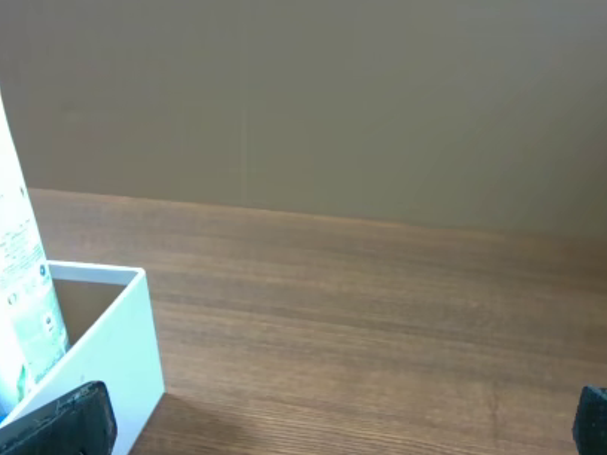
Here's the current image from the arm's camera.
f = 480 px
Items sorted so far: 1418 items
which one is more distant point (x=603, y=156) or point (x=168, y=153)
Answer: point (x=168, y=153)
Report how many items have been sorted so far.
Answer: So far, 1418 items have been sorted.
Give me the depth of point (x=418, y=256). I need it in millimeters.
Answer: 537mm
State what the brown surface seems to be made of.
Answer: It seems to be made of wood or a wood-look laminate.
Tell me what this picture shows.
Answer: An open white box holding a tall, pale printed package stands on a brown wood-grain surface in front of a plain greyish-brown wall, with dark gripper tips at the lower corners.
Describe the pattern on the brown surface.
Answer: Streaky wood grain
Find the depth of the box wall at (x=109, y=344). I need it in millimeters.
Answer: 271mm
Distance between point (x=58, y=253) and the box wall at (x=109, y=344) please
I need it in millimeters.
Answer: 317mm
